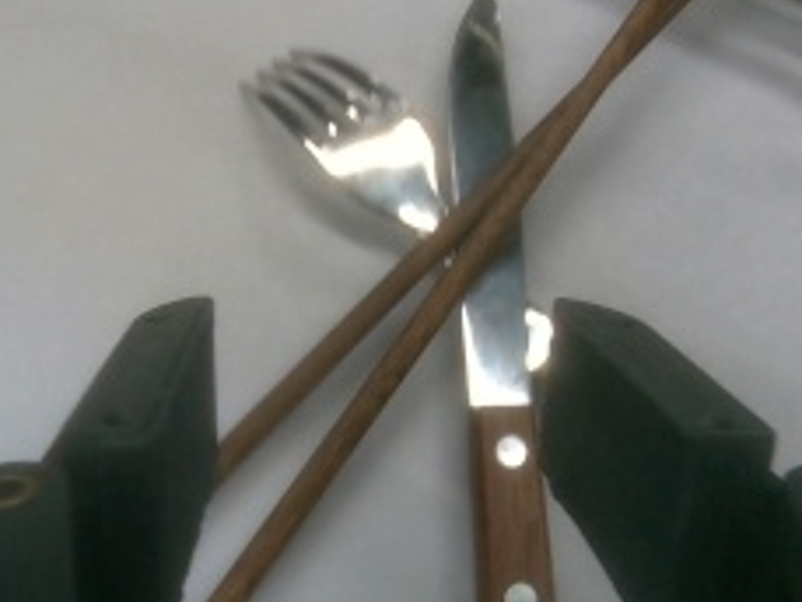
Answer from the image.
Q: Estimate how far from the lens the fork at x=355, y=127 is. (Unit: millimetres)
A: 175mm
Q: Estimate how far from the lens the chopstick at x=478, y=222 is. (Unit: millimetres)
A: 167mm
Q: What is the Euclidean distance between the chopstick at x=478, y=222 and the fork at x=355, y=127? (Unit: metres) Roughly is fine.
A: 0.04m
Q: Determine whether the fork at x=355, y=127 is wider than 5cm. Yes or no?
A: no
